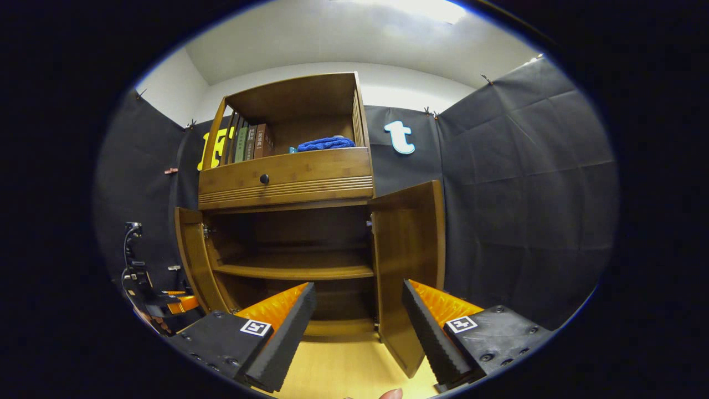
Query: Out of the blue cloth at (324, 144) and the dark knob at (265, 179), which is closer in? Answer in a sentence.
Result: Between the blue cloth at (324, 144) and the dark knob at (265, 179), the lens is nearest to the dark knob.
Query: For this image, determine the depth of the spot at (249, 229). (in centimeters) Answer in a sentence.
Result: Judging by eye, the spot at (249, 229) is 80.2 centimeters from the camera.
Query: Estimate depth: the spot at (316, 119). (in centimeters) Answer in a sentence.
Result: From where the picture was taken, the spot at (316, 119) is about 92.1 centimeters away.
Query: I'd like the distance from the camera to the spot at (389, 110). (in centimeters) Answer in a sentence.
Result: The spot at (389, 110) has a depth from the camera of 121.0 centimeters.
